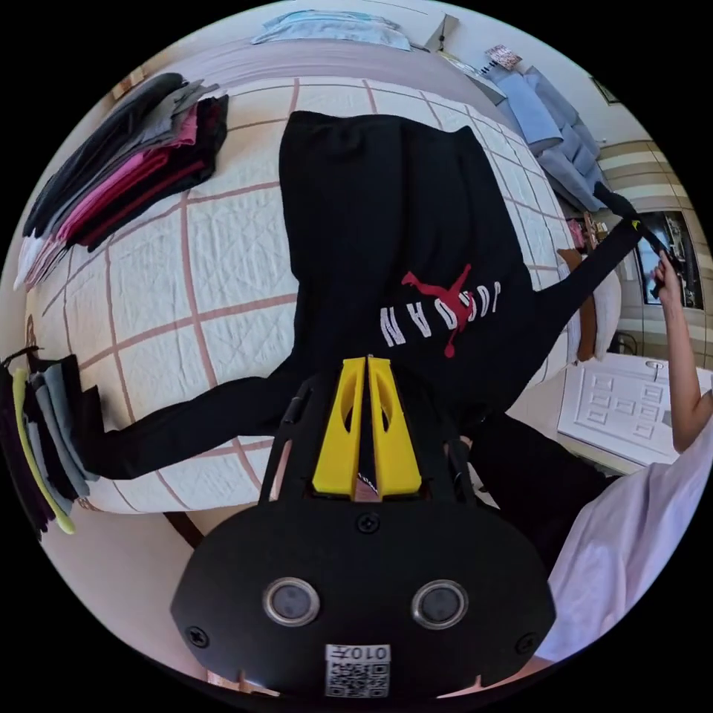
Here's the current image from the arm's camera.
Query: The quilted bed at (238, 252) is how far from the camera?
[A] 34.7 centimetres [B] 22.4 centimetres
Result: B
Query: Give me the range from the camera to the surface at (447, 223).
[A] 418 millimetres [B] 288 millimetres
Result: B
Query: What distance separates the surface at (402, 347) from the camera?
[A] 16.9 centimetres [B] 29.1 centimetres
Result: B
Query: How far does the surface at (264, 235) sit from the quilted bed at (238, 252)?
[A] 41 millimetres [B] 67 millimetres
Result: A
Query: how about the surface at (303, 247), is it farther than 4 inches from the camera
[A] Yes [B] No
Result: A
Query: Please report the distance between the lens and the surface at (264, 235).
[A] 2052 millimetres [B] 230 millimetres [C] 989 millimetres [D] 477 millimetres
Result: B
